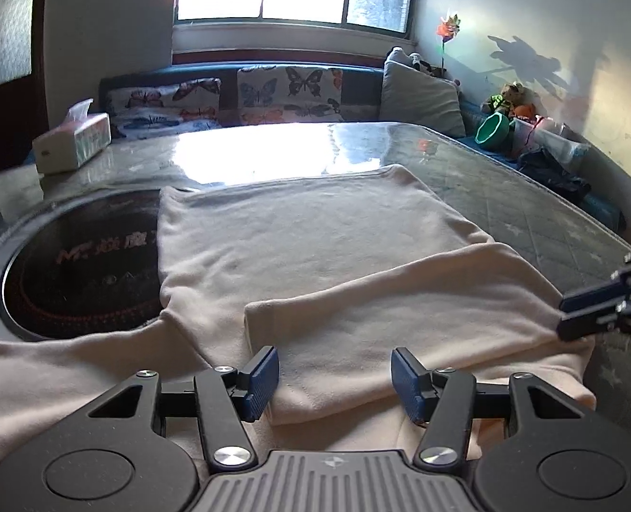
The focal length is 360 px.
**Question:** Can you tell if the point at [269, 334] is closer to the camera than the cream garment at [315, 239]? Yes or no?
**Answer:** yes

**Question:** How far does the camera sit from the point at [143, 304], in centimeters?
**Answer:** 21.9 cm

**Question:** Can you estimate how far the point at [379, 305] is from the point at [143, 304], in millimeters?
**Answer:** 158 mm

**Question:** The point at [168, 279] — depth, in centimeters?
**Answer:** 21.7 cm

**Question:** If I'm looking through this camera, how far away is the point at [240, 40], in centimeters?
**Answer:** 225.2 cm

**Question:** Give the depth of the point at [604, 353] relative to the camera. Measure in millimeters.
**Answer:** 190 mm

